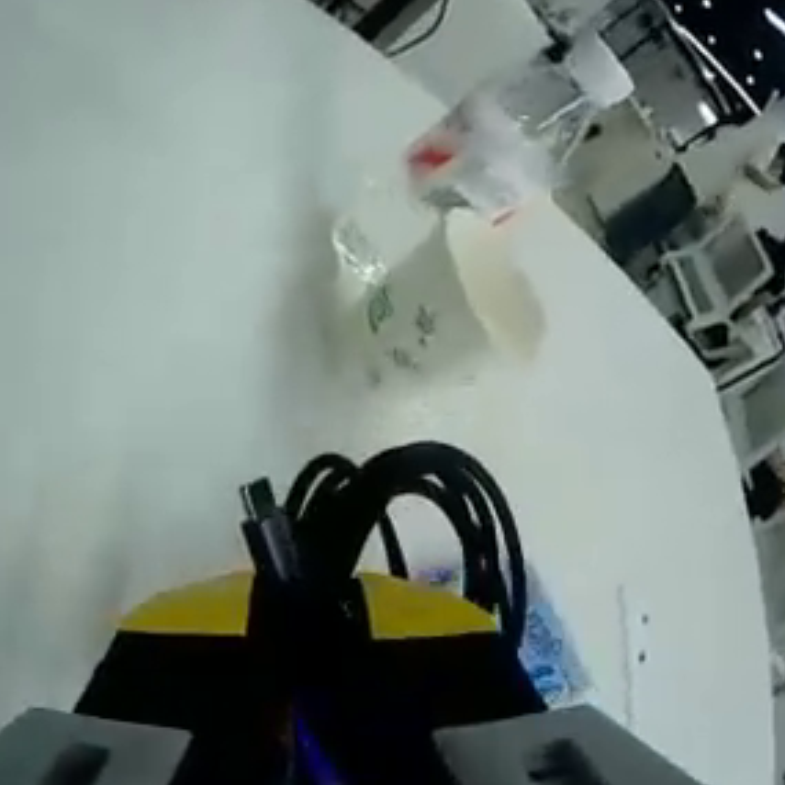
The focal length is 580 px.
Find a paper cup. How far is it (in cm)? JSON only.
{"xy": [453, 309], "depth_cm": 22.2}
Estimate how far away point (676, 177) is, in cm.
316.2
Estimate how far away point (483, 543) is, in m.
0.155
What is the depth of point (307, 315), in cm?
28.0
